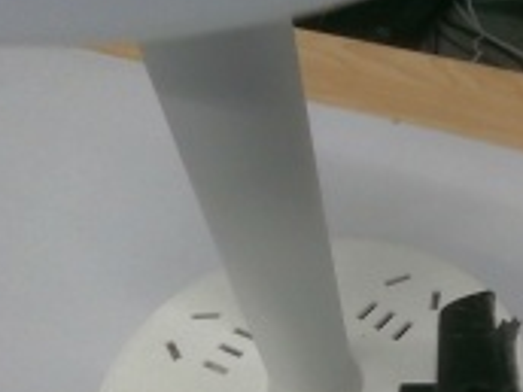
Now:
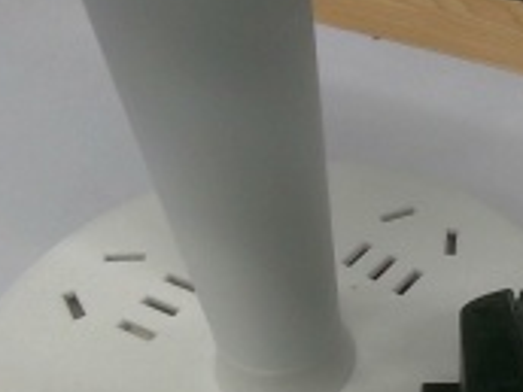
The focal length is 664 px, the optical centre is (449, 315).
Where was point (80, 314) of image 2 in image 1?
[178, 357]
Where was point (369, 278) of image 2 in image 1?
[374, 328]
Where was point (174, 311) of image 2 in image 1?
[240, 354]
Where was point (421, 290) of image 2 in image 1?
[411, 336]
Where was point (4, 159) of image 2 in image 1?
[111, 235]
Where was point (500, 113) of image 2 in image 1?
[493, 184]
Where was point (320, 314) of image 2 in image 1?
[335, 357]
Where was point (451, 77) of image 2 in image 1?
[455, 154]
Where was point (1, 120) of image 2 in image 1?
[107, 203]
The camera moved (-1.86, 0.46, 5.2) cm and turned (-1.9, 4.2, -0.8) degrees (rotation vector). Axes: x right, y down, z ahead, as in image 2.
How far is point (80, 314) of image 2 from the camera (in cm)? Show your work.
In image 1: (178, 357)
Lens distortion: small
Without the rotation = (178, 357) rotated by (1.9, -4.2, 0.8) degrees = (119, 332)
Disparity in x = 119 - 80 = 39 px
Pixels from centre = 119 - 449 = -330 px
Depth = (focal length * move right - pixels from centre * move ahead) / disparity = (664 * (-1.86) - (-330) * 5.2) / 39 = (-1235.04 - (-1716)) / 39 = 480.96 / 39 = 12.3 cm
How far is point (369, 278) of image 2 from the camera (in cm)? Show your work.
In image 1: (374, 328)
Lens distortion: small
Without the rotation = (374, 328) rotated by (1.9, -4.2, 0.8) degrees = (324, 305)
Disparity in x = 324 - 369 = -45 px
Pixels from centre = 324 - 449 = -125 px
Depth = (focal length * move right - pixels from centre * move ahead) / disparity = (664 * (-1.86) - (-125) * 5.2) / (-45) = (-1235.04 - (-650)) / (-45) = -585.04 / (-45) = 13.0 cm
